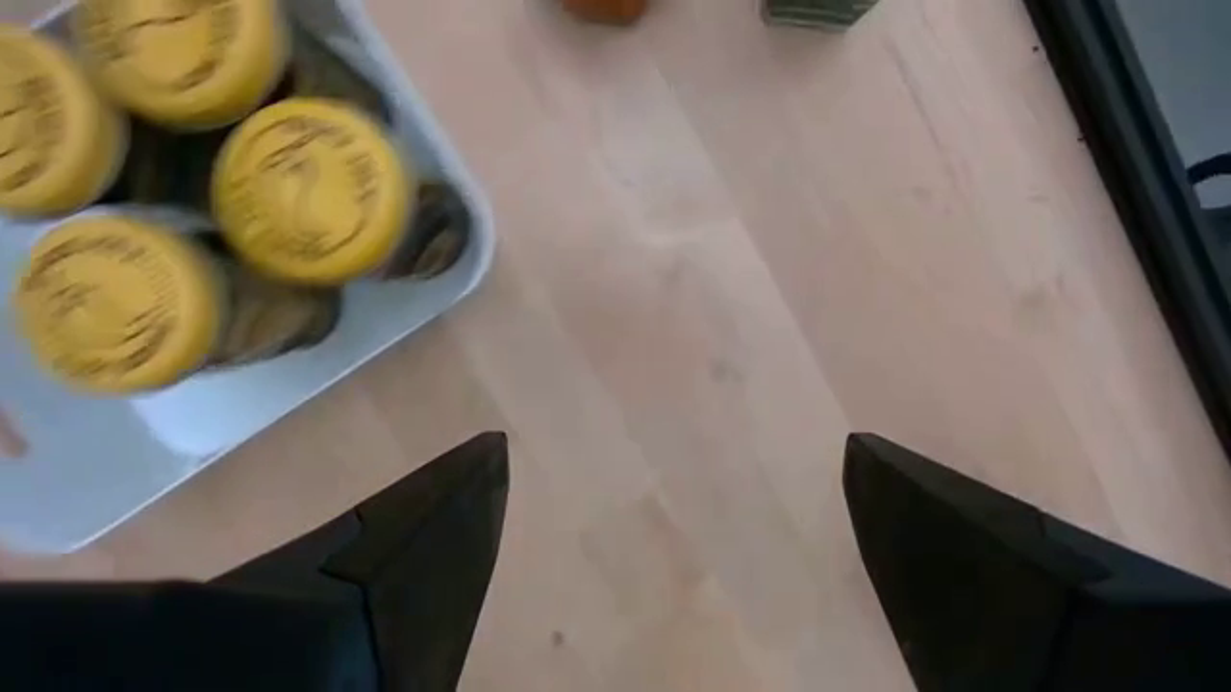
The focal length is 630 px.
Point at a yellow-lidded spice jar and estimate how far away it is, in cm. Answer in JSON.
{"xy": [62, 127], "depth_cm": 16.1}
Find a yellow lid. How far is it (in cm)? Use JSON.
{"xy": [314, 179], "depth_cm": 16.5}
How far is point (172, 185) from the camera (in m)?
0.200
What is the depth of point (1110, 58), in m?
0.268
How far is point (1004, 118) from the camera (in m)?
0.284
